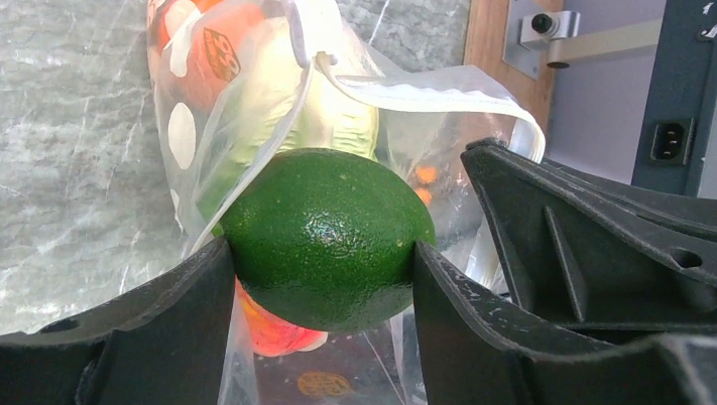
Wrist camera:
1. Can you see whether the point at (432, 2) or the point at (626, 222) is farther from the camera?
the point at (432, 2)
2. Which is at less depth: the point at (117, 44) or the point at (213, 282)?
the point at (213, 282)
3. How much further from the camera does the point at (663, 98) appear to be than the point at (369, 307), in cm?
16.3 centimeters
4. For the log: distance between the point at (369, 307) and the point at (307, 284), in cm?
2.2 centimeters
